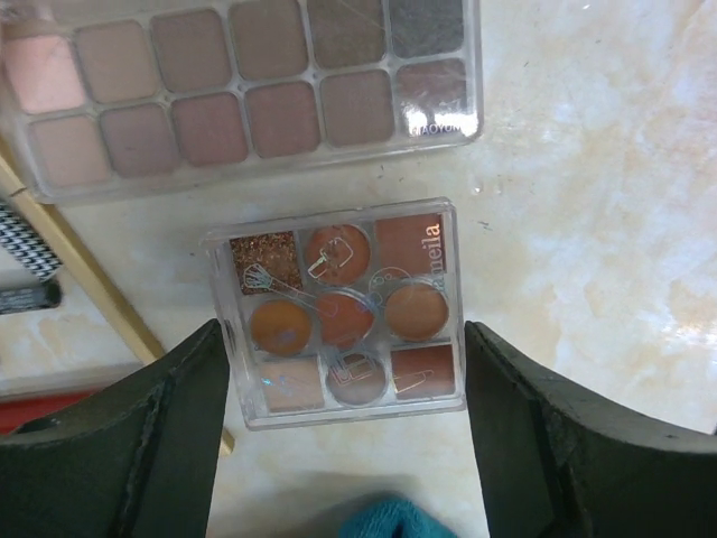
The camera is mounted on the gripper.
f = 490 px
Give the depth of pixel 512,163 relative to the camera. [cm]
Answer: 14.7 cm
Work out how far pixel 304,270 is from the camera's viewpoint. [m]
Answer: 0.135 m
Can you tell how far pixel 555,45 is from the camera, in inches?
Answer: 5.3 in
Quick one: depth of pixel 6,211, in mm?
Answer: 144 mm
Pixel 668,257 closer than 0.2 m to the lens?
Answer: yes
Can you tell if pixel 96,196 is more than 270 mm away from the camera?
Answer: no
